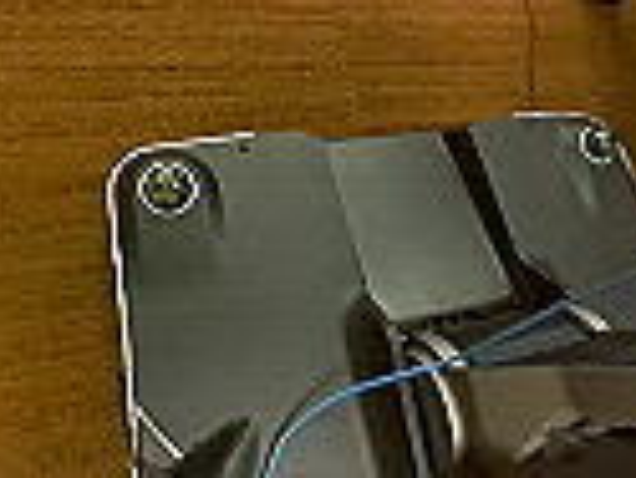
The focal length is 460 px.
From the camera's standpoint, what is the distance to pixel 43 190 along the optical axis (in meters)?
0.54

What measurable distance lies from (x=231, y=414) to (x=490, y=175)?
15.41 inches

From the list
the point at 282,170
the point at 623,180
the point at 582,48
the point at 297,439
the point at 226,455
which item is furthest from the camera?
the point at 582,48

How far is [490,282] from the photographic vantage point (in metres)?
0.53

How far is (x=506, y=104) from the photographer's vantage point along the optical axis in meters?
0.74

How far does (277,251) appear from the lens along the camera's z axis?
451 mm

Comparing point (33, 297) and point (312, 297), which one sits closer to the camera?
point (312, 297)

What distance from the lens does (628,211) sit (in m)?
0.59

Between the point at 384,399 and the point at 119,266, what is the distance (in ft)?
0.87

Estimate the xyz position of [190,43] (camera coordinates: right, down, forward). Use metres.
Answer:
(-0.224, -0.346, 0.818)

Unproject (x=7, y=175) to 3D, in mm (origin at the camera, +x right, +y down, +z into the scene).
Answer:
(-380, -78, 571)

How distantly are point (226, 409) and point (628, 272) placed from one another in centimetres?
45.4

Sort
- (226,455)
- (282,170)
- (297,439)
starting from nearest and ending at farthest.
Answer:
(226,455) < (297,439) < (282,170)

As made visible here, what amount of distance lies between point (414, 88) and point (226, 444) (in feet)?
2.40

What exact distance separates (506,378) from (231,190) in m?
0.30

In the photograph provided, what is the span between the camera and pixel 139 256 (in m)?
0.42

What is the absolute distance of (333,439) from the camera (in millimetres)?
395

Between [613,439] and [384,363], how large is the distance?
0.693ft

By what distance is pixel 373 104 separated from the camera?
71.1 centimetres

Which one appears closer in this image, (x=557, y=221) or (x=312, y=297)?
(x=312, y=297)

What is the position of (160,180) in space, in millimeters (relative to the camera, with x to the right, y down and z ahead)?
(-150, -56, 442)

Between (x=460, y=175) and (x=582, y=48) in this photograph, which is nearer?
(x=460, y=175)

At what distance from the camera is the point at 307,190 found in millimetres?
480
